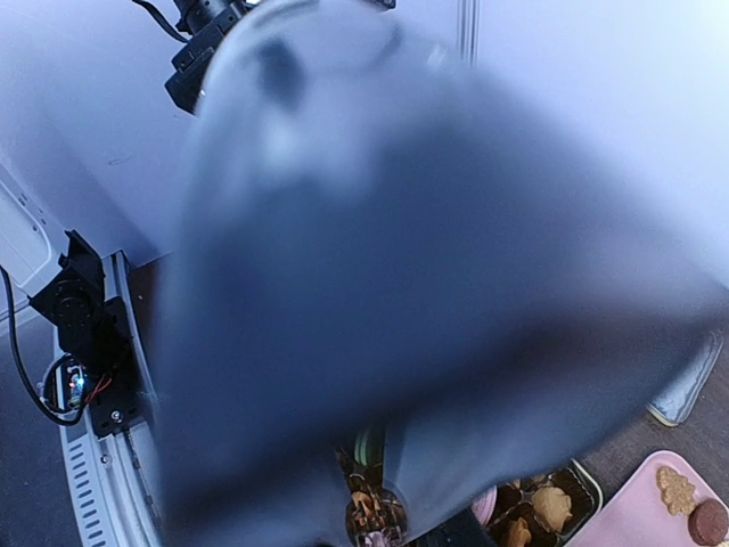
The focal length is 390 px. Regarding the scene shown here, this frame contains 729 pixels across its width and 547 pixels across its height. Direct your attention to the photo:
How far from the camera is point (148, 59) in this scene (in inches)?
15.94

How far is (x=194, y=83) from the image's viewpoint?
0.647ft

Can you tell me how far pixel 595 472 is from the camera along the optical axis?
0.272 metres

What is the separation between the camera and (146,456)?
297mm

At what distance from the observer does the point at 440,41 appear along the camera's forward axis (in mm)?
652

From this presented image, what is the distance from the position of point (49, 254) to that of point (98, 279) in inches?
2.61

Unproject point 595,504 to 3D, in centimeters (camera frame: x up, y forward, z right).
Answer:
(-17.1, 21.4, 16.5)

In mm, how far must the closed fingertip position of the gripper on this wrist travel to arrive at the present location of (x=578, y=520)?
226

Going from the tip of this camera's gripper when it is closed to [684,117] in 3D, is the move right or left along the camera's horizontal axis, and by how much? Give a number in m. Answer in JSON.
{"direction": "right", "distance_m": 0.466}

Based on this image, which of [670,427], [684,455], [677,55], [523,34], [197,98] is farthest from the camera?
[523,34]

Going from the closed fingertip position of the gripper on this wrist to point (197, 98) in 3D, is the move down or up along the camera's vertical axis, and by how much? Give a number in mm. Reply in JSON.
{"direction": "up", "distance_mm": 159}

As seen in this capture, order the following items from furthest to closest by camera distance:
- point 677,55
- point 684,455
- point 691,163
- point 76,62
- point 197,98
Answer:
point 691,163 → point 677,55 → point 76,62 → point 684,455 → point 197,98

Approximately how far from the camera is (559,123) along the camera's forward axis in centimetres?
60.9

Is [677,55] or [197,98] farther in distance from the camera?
[677,55]

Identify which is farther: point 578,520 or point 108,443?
point 108,443

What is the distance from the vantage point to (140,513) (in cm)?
25.4

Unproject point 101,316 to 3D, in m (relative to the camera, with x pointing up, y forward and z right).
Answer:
(-0.044, 0.314, -0.262)

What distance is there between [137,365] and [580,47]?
0.785 m

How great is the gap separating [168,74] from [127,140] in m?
0.109

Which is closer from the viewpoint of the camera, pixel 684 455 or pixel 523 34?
pixel 684 455

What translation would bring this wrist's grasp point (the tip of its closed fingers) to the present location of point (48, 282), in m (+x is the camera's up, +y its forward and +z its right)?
(0.045, 0.165, -0.284)

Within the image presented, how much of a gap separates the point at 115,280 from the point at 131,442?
26.6cm

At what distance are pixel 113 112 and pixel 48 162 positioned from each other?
11.9 cm

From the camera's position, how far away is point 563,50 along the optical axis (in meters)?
0.533

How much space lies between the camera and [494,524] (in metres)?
0.218

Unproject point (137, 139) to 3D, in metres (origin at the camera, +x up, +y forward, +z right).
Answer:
(0.185, 0.455, -0.328)

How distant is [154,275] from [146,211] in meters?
0.110
